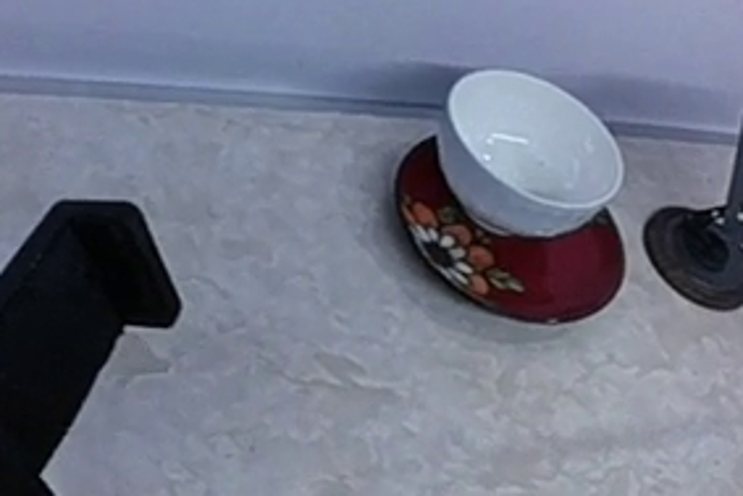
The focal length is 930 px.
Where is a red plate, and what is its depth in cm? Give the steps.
Location: (521, 276)
Edge pixels: (398, 198), (619, 289)
Apparent span = √((619 − 398)² + (289 − 198)²) = 239 px
Physical span ≈ 15.1 cm
Distance = focal length × physical span ÷ apparent span = 930 × 15.1 ÷ 239 = 58.8 cm
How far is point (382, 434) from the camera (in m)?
0.466
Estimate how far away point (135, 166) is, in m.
0.531
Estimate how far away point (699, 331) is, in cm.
60.5
